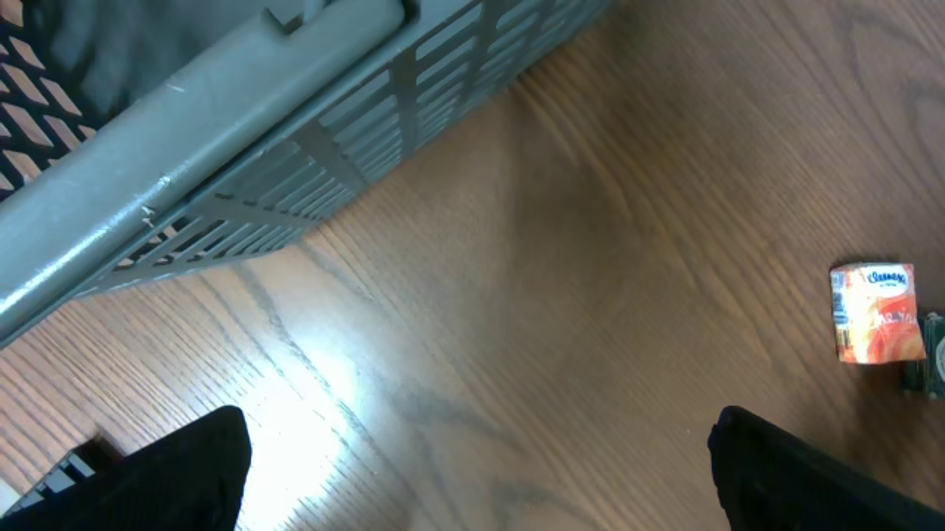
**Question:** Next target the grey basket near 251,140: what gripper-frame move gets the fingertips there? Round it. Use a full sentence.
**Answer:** Measured from the fingertips in the gripper frame, the grey basket near 251,140 lies 5 centimetres left, 5 centimetres up and 5 centimetres forward.

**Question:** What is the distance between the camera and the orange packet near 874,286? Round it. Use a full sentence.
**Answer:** In camera coordinates, the orange packet near 874,286 has a depth of 35 centimetres.

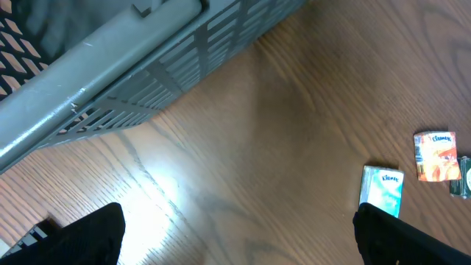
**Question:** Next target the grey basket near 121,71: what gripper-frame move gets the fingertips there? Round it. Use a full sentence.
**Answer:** Measured from the fingertips in the gripper frame, the grey basket near 121,71 lies 6 centimetres left, 5 centimetres up and 5 centimetres forward.

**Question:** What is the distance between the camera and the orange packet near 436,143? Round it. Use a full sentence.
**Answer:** In camera coordinates, the orange packet near 436,143 has a depth of 35 centimetres.

